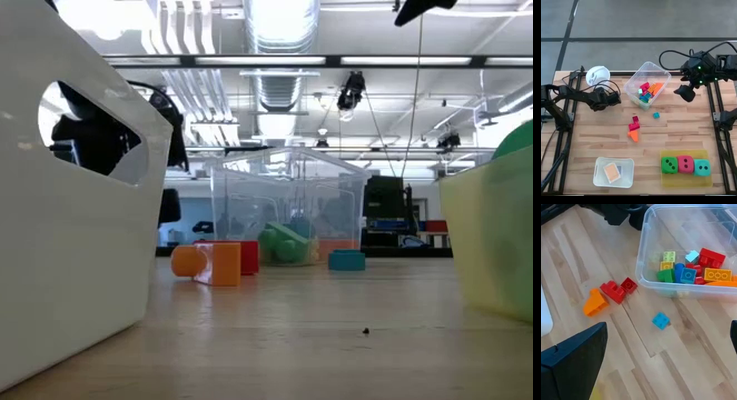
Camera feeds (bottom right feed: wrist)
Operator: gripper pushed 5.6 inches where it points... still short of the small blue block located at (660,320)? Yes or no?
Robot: yes
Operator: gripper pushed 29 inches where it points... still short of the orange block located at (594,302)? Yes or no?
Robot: no
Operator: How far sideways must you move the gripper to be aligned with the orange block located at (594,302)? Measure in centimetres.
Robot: It comes to 17.4 centimetres to the left.
